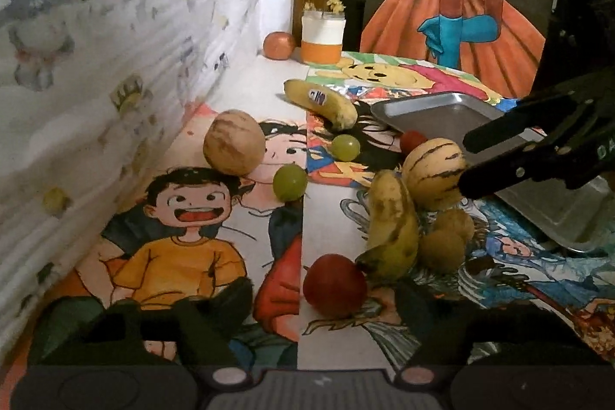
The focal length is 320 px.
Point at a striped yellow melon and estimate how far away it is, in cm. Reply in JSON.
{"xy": [435, 174], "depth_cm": 21.1}
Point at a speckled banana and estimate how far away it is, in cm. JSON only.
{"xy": [390, 228], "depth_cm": 17.5}
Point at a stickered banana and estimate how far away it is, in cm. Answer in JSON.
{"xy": [320, 104], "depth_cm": 35.2}
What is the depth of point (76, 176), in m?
0.12
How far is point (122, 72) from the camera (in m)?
0.15
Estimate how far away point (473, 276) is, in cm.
18.3
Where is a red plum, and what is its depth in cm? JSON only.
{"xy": [334, 285], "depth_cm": 14.8}
